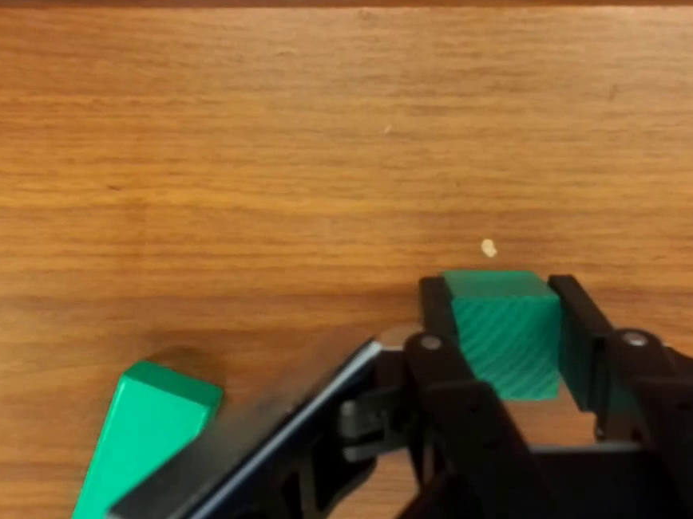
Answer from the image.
(1) Give me the range from the camera to the green cube at (506, 347).
Options: 9 centimeters | 16 centimeters | 3 centimeters | 5 centimeters
Solution: 16 centimeters
(2) If I'm looking through this camera, how far away is the spot at (421, 192)?
Options: 39 centimeters | 9 centimeters | 18 centimeters | 4 centimeters
Solution: 18 centimeters
(3) How much deeper does the spot at (468, 195) sit in the image than the spot at (464, 418)?
Options: 3 centimeters | 9 centimeters | 5 centimeters | 15 centimeters
Solution: 9 centimeters
(4) How far is the spot at (314, 14) from the green cube at (506, 347)?
Options: 11 centimeters | 24 centimeters | 50 centimeters | 105 centimeters
Solution: 11 centimeters
(5) Tell me: the spot at (508, 490) or the spot at (314, 14), which is nearer the camera?
Options: the spot at (314, 14) | the spot at (508, 490)
Solution: the spot at (508, 490)
(6) If you measured straight from the spot at (464, 418) to the spot at (424, 265) with a ruler, what would you get?
Options: 10 centimeters | 6 centimeters
Solution: 10 centimeters
(7) What distance separates the spot at (424, 265) from the camera?
Options: 13 centimeters | 6 centimeters | 19 centimeters | 9 centimeters
Solution: 19 centimeters
(8) Camera distance of the spot at (290, 39)?
Options: 18 centimeters | 9 centimeters | 5 centimeters
Solution: 18 centimeters
